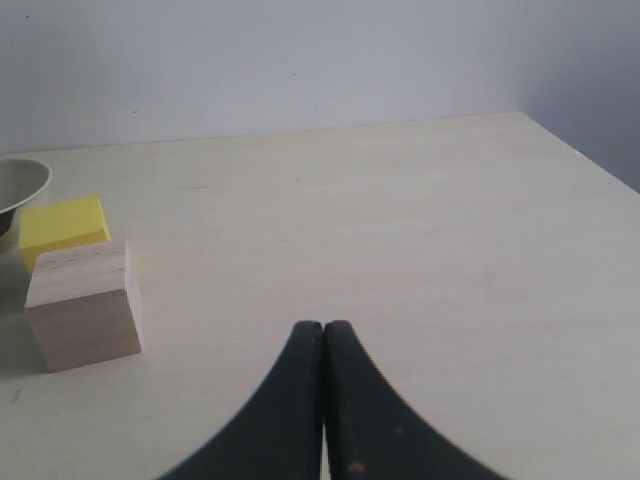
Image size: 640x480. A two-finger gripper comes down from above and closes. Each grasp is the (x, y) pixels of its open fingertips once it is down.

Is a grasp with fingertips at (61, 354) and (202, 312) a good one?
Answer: No

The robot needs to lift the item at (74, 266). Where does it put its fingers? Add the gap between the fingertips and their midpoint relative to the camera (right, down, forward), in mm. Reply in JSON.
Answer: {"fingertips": [[22, 329], [154, 279]], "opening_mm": 89, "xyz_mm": [-161, 59, 354]}

